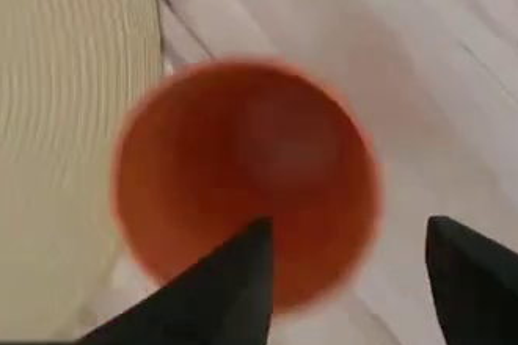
Along the tool axis, the small orange cup at pixel (244,168) sits beyond the tool tip by 4.2 in.
Horizontally, the small orange cup at pixel (244,168) is offset from the gripper to the left.
